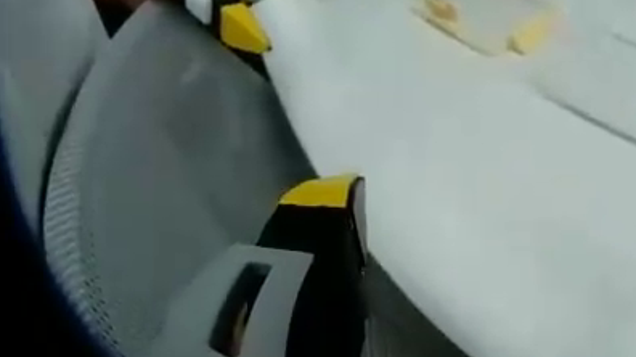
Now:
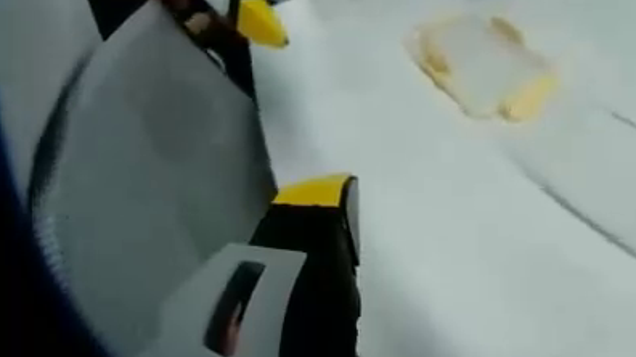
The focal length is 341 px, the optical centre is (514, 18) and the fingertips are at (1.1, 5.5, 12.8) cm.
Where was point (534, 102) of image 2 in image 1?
[540, 36]
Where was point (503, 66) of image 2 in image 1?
[506, 10]
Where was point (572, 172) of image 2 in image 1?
[587, 90]
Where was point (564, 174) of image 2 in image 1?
[581, 92]
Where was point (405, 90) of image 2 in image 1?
[414, 41]
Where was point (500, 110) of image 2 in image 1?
[509, 46]
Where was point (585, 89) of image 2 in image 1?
[587, 20]
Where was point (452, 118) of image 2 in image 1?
[463, 58]
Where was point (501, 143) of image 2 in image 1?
[515, 73]
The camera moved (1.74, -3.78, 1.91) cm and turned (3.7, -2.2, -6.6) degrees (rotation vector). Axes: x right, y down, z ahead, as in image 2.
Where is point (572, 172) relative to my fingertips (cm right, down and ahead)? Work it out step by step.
In image 1: (587, 90)
Lens distortion: too large to triangulate
Depth ≈ 25.1 cm
Right of the camera ≈ 4.6 cm
Down from the camera ≈ 12.4 cm
Offset = (right, down, depth) - fingertips = (4.6, 12.4, 25.1) - (1.1, 5.5, 12.8) = (3.5, 6.9, 12.3) cm
If I closed now, would that point be between the fingertips? no
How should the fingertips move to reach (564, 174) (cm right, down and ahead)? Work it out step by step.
In image 1: (581, 92)
Lens distortion: too large to triangulate
Depth ≈ 24.9 cm
Right of the camera ≈ 4.0 cm
Down from the camera ≈ 12.4 cm
Offset = (right, down, depth) - fingertips = (4.0, 12.4, 24.9) - (1.1, 5.5, 12.8) = (2.9, 6.9, 12.1) cm
If I closed now, would that point be between the fingertips? no
